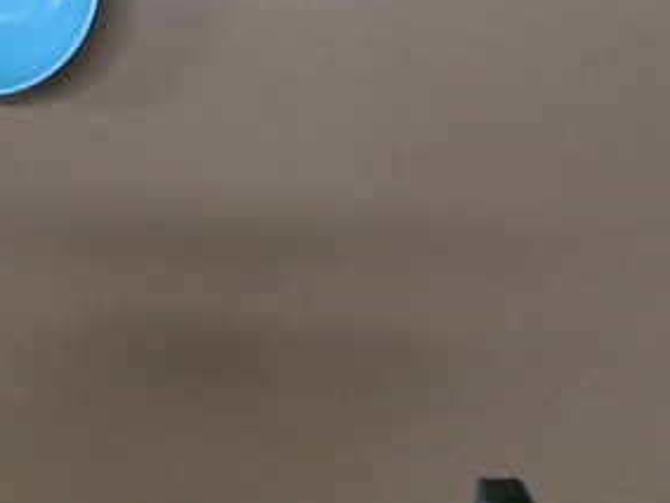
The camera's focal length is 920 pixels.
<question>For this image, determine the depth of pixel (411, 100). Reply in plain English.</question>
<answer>Roughly 56.2 cm from the viewpoint.</answer>
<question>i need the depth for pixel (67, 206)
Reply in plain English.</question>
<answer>That's 56.3 cm.</answer>
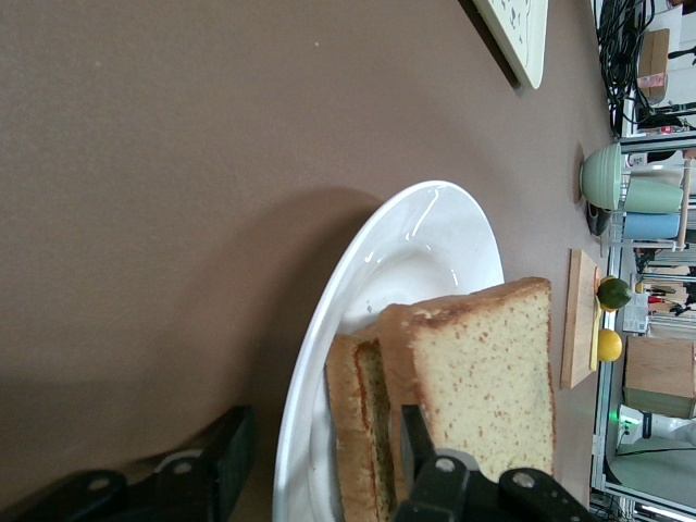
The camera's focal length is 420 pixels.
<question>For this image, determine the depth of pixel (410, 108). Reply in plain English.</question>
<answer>Roughly 24.0 cm from the viewpoint.</answer>
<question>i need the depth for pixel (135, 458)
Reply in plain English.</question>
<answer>That's 12.1 cm.</answer>
